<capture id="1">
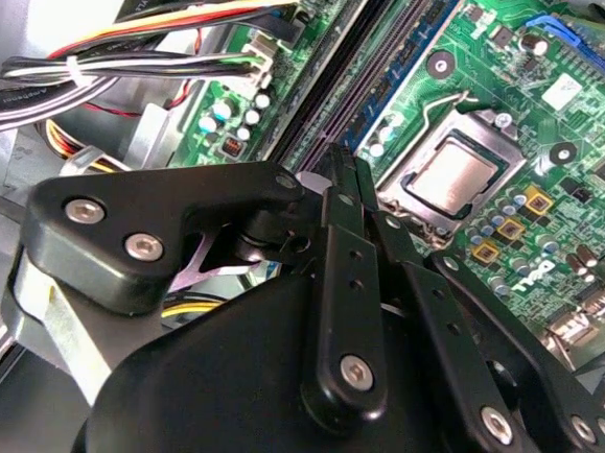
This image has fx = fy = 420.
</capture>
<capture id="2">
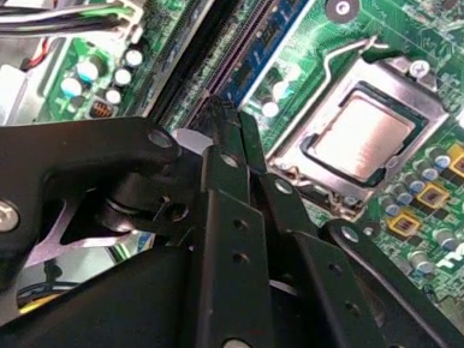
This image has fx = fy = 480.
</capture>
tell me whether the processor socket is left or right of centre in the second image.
right
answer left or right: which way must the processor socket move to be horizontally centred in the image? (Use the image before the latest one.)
left
